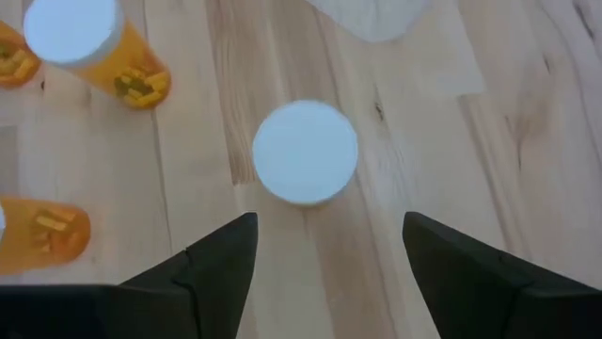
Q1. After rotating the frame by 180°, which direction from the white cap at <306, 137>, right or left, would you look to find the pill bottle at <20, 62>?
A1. right

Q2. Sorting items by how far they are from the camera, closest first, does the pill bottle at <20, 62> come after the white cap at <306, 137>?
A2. yes

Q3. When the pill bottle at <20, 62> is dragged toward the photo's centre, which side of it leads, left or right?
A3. right

